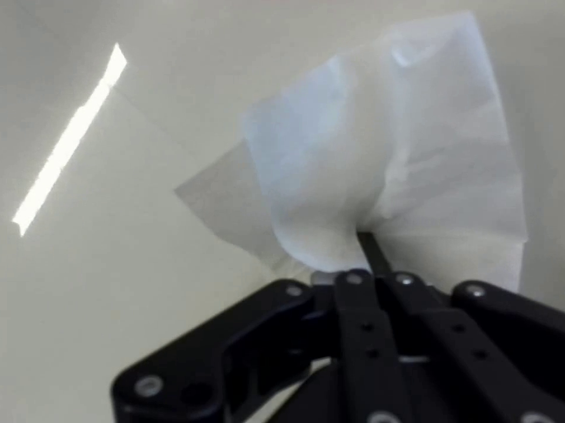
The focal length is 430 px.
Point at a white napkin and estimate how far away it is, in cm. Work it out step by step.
Pixel: (381, 157)
Edges: (187, 203), (509, 147)
Apparent size = sqrt((509 - 187)^2 + (203 - 147)^2) = 327 px
Physical size: about 12.7 cm
Depth = focal length * physical size / apparent size = 430 * 12.7 / 327 = 16.7 cm
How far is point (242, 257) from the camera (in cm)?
18.8
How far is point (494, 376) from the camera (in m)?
0.081
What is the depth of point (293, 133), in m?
0.168
